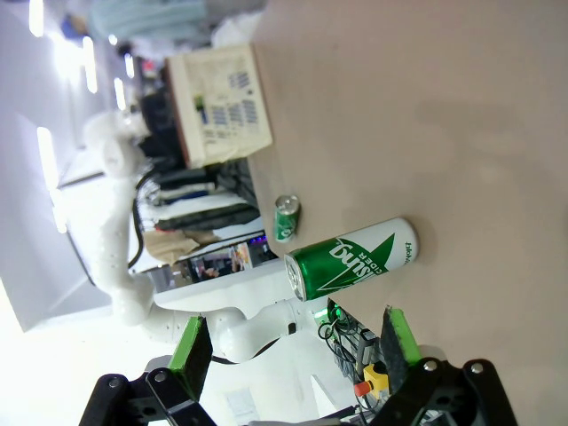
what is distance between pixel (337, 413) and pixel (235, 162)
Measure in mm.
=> The Euclidean distance from pixel (337, 413) to pixel (235, 162) measures 1318 mm.
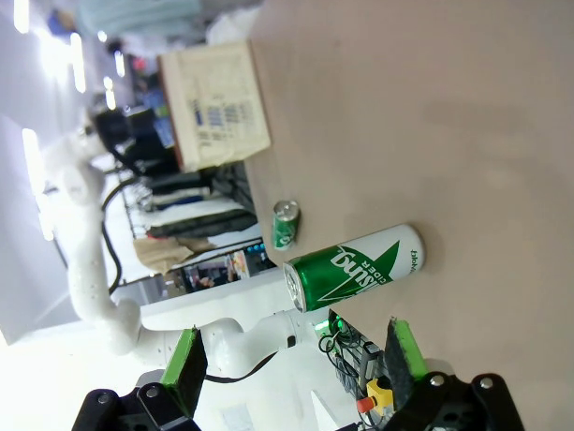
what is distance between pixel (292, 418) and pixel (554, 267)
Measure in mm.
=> The Euclidean distance from pixel (292, 418) to pixel (554, 267) measures 2168 mm.
